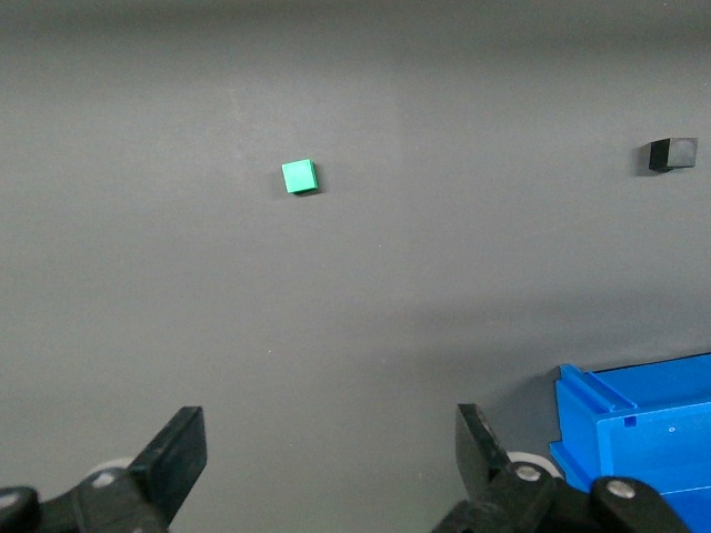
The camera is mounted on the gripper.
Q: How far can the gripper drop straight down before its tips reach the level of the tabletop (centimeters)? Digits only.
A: 42.2
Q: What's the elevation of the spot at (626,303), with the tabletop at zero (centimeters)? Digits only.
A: 0.0
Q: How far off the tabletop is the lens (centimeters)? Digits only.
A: 57.5
